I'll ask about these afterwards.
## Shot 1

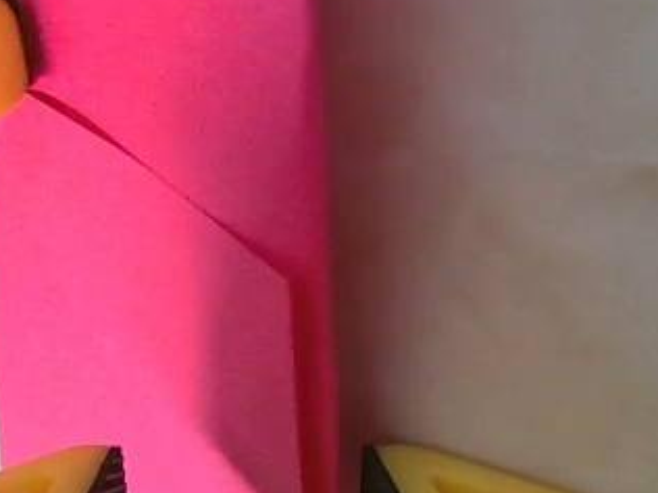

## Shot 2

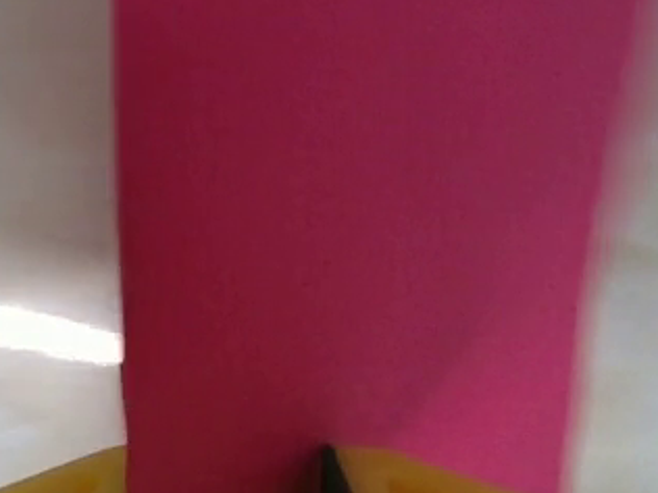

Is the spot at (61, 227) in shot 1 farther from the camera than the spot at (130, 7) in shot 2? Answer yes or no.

Yes.

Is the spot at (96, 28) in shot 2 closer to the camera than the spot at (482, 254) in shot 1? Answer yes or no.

No.

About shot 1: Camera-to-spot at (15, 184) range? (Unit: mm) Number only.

130

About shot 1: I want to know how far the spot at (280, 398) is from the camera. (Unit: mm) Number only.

103

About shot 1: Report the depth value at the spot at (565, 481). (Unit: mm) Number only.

83

